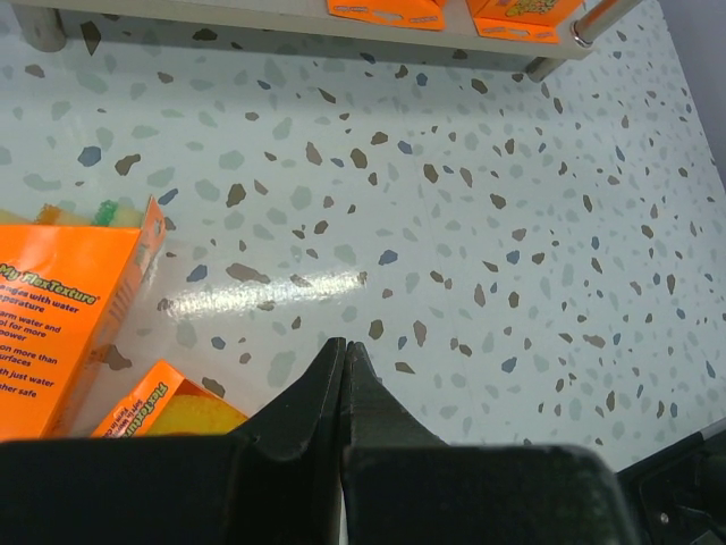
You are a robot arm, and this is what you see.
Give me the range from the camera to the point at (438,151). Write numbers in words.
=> Four hundred thirteen millimetres.
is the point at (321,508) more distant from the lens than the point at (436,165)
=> Nope.
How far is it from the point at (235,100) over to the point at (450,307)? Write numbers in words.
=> Two hundred forty-one millimetres.
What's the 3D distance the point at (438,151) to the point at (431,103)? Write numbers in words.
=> Fifty millimetres.
